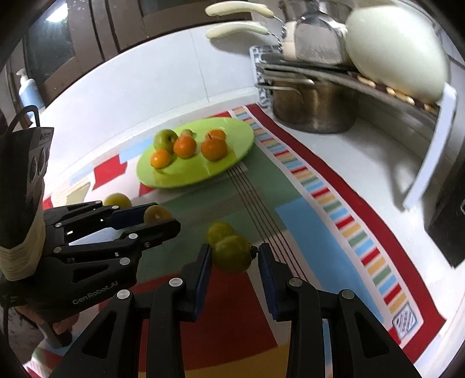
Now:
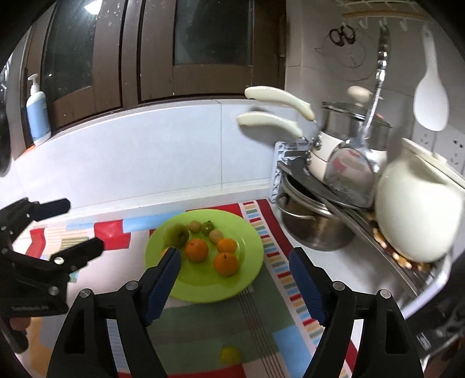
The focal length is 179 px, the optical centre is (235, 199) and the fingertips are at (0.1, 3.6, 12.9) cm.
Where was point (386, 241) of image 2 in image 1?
[374, 81]
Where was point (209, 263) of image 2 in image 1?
[198, 154]
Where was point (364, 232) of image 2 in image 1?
[348, 80]
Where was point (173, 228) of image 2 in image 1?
[161, 133]
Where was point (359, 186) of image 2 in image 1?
[328, 46]
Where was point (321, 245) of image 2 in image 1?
[321, 127]
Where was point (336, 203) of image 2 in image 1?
[314, 68]
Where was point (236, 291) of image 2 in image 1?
[225, 167]
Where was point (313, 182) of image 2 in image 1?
[289, 63]
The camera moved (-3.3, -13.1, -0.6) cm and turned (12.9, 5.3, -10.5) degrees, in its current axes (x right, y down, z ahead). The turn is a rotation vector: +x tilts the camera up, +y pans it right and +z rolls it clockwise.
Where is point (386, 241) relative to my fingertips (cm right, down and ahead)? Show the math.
Match in image 1: (374, 81)
Lens distortion: too large to triangulate
Estimated depth: about 17.2 cm
Right of the camera: about 20.4 cm
Down from the camera: about 5.6 cm
Offset = (right, down, depth) - fingertips = (20.4, 5.6, 17.2) - (0.1, 3.6, 12.9) = (20.3, 2.0, 4.3) cm
Between the fingers? no
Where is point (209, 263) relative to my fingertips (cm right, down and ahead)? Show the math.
Match in image 1: (198, 154)
Lens distortion: small
With the camera's turn undone = (198, 154) rotated by (-12.9, -5.3, 10.5) degrees = (187, 187)
Shift in y = 187 - 263 = -76 px
Pixels from centre = 187 - 199 = -12 px
Depth = (focal length * move down - pixels from centre * move ahead) / shift = (179 * (-13.1) - (-12) * (-0.6)) / (-76) = (-2344.9 - 7.2) / (-76) = -2352.1 / (-76) = 30.9 cm
Right of the camera: about -4.7 cm
Down from the camera: about 11.5 cm
Offset = (right, down, depth) - fingertips = (-4.7, 11.5, 30.9) - (0.1, 3.6, 12.9) = (-4.8, 7.9, 18.0) cm
Between the fingers? no
